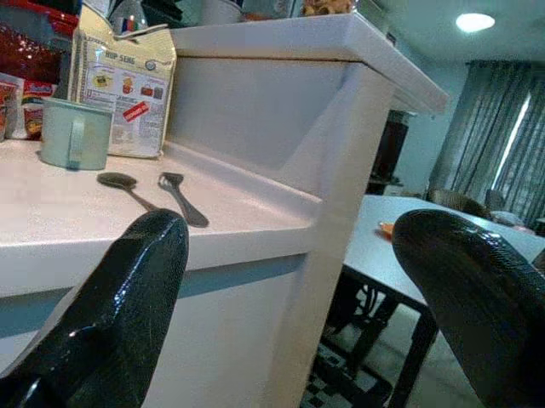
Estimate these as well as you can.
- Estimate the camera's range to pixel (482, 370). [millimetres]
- Pixel (482, 370) sits about 71mm away.
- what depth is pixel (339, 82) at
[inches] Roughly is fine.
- Roughly 17in from the viewpoint.
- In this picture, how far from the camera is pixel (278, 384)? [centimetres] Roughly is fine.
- Estimated at 51cm.
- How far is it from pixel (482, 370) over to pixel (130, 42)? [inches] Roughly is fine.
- That's roughly 26in.
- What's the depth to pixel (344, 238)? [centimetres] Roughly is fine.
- I'd say 50cm.
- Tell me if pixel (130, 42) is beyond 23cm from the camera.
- yes
